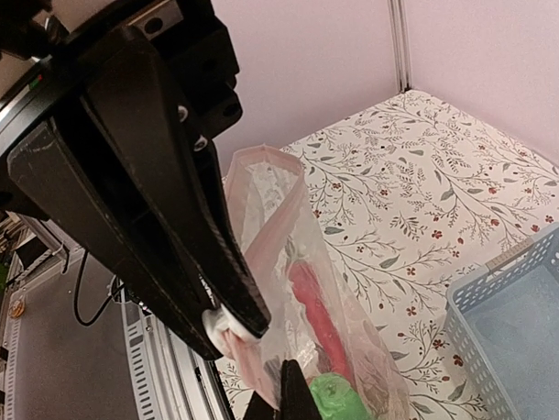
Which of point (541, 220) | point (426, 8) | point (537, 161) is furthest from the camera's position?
point (426, 8)

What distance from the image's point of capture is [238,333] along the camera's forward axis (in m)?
0.07

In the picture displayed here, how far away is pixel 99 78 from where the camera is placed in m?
0.06

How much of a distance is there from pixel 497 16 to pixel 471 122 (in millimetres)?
252

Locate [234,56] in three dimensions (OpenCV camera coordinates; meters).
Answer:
(-0.016, -0.055, 0.103)

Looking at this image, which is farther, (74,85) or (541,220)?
(541,220)

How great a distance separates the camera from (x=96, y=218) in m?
0.07

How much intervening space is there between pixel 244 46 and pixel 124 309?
569 millimetres

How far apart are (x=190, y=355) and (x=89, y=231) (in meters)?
0.41

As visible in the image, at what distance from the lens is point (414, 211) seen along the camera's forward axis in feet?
1.58

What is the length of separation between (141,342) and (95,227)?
467 mm

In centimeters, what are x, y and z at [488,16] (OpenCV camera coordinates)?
(41.9, -38.7, 44.3)

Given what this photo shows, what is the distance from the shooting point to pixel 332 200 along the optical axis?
552 millimetres

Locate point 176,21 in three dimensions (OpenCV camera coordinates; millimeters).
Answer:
(-33, -60, 83)

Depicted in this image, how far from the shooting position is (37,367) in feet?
1.45

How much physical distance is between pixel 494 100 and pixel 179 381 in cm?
80.1

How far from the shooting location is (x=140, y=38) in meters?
0.07

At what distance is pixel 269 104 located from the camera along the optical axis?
694 mm

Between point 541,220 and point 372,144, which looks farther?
point 372,144

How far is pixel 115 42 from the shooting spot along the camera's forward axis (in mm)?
63

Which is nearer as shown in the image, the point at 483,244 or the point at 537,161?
the point at 483,244

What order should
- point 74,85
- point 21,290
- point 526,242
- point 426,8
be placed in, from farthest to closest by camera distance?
point 21,290, point 426,8, point 526,242, point 74,85

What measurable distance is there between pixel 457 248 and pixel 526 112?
0.36 meters
